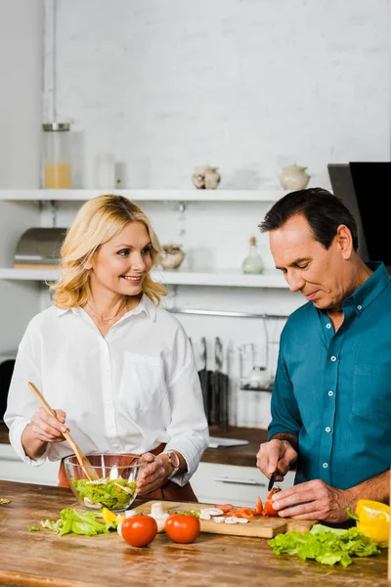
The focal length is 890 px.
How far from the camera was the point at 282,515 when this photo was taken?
230cm

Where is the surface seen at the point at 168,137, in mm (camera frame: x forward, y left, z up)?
(4902, 147, 855)

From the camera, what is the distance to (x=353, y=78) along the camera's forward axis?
456cm

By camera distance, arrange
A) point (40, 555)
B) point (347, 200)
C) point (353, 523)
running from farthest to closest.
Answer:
point (347, 200) → point (353, 523) → point (40, 555)

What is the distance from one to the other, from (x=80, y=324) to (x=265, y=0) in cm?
251

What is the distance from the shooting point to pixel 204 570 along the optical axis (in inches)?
77.6

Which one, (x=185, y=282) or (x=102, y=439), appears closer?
(x=102, y=439)

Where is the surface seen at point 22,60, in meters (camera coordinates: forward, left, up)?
(4.94, 0.95, 1.29)

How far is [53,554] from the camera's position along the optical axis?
2.07 meters

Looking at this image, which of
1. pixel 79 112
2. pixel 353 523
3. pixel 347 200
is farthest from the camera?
pixel 79 112

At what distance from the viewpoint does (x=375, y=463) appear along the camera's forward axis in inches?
99.8

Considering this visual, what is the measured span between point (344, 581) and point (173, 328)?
49.3 inches

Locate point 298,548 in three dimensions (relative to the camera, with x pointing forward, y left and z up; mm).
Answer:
(2029, -234, -578)

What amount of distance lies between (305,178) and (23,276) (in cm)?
158

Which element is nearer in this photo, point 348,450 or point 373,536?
point 373,536

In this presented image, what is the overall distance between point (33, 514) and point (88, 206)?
1.00 metres

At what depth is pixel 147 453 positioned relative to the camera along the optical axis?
2.72 meters

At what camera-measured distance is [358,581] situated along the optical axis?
1893 mm

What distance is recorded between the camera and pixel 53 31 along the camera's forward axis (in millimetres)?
5086

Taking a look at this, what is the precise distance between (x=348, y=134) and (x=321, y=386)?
7.52 ft

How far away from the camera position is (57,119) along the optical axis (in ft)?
16.7

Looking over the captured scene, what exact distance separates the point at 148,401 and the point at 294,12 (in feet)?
8.58

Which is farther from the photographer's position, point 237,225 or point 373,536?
point 237,225
